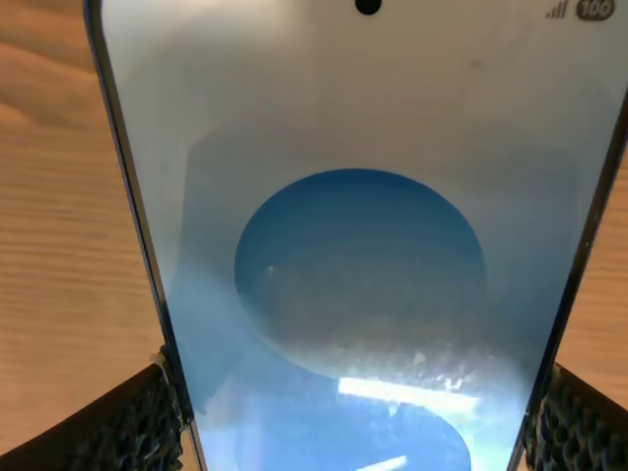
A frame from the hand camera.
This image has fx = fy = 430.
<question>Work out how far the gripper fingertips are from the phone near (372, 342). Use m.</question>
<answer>0.019 meters</answer>
